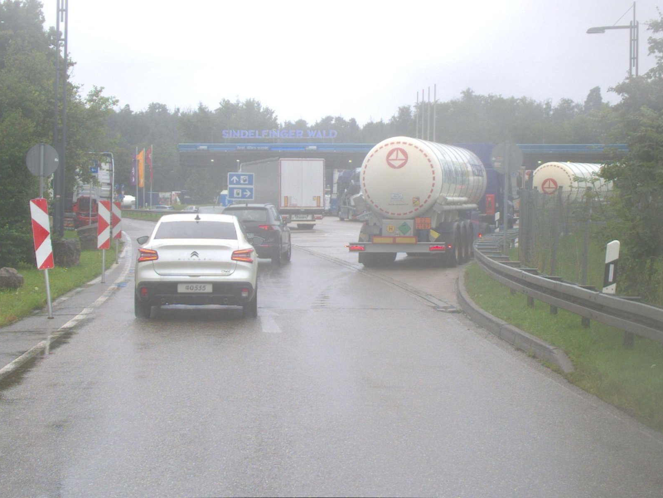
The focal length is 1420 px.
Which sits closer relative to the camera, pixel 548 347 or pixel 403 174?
pixel 548 347

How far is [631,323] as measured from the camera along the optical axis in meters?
14.6

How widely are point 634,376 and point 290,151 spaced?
6529 centimetres

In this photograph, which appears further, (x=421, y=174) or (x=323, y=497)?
(x=421, y=174)

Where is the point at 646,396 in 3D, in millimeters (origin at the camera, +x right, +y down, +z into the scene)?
(2712, 1263, 12304)

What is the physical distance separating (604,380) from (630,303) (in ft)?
4.65

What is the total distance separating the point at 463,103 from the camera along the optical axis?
3505cm

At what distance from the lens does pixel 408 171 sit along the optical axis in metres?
35.1

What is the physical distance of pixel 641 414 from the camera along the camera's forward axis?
11.8 m

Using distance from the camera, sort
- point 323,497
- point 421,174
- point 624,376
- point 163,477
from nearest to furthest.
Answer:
point 323,497
point 163,477
point 624,376
point 421,174

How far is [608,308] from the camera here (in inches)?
584

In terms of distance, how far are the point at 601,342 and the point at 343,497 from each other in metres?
7.84

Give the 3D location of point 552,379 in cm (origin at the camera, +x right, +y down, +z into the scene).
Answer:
(227, 134, 1468)

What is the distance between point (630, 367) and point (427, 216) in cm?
2090

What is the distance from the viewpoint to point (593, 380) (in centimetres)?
1387

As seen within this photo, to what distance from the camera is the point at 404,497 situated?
7.87 meters

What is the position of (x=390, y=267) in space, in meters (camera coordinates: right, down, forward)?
(1.46, 0.44, 35.10)

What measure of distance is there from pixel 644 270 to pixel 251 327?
5.62m

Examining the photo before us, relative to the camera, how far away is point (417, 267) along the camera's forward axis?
35.1 meters

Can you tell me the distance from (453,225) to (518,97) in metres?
3.50

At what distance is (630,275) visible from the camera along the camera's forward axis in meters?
14.5

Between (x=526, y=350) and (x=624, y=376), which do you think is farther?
(x=526, y=350)

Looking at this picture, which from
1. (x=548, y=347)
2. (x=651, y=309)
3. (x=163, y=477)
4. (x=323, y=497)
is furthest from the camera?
(x=548, y=347)
